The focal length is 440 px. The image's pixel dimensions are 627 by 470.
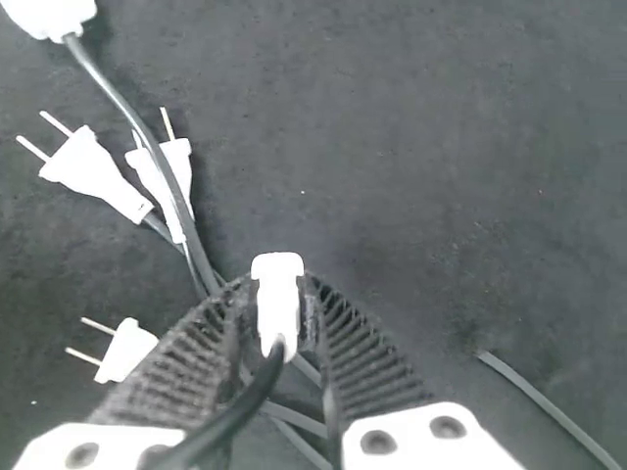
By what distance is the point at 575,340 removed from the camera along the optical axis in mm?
197

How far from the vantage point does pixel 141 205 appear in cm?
17.3

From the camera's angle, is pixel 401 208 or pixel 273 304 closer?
pixel 273 304

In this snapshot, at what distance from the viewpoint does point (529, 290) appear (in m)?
0.196

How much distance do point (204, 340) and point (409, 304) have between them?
111 millimetres

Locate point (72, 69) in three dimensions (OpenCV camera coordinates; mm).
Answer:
(-92, -63, 175)

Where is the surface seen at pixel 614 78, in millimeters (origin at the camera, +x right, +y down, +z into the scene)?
(141, -69, 204)

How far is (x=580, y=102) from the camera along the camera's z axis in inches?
7.94

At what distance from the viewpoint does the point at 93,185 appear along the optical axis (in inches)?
6.62

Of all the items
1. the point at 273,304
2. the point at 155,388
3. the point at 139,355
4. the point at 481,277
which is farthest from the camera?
the point at 481,277

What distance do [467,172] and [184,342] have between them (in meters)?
0.145

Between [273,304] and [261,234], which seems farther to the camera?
[261,234]

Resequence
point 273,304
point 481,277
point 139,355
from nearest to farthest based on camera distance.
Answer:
point 273,304
point 139,355
point 481,277

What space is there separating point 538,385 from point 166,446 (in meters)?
0.176

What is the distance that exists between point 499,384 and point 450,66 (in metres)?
0.139

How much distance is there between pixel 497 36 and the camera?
19.8cm

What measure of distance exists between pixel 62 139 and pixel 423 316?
6.40 inches

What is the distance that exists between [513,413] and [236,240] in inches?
5.53

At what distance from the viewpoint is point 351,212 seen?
0.188 m

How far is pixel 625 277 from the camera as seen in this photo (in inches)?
7.92

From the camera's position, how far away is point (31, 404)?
170mm

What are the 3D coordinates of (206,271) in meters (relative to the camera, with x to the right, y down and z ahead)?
(-0.040, 0.017, 0.174)

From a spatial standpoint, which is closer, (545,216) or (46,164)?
(46,164)
